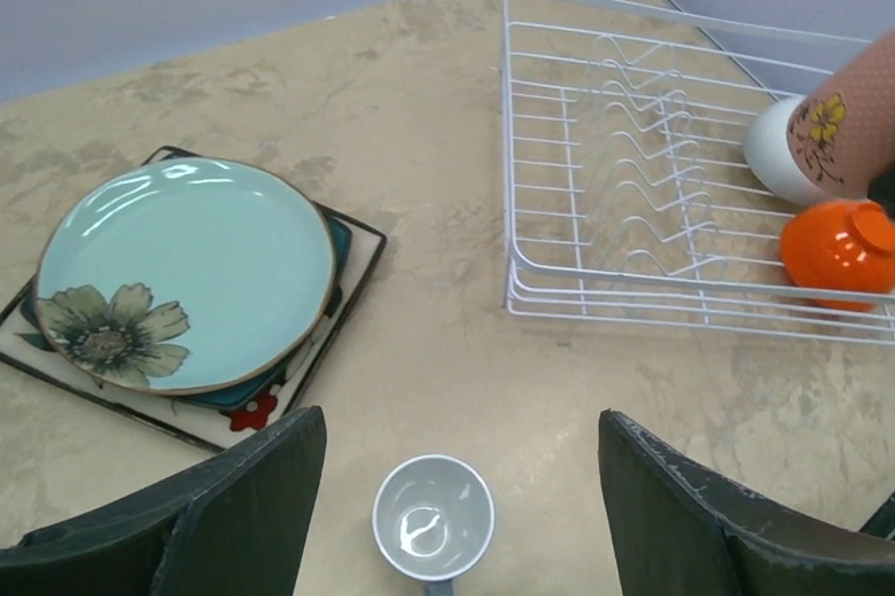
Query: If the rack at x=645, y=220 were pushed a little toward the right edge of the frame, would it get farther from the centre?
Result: yes
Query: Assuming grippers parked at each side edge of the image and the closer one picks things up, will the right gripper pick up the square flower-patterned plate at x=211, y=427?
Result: no
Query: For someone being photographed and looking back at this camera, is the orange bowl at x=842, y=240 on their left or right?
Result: left
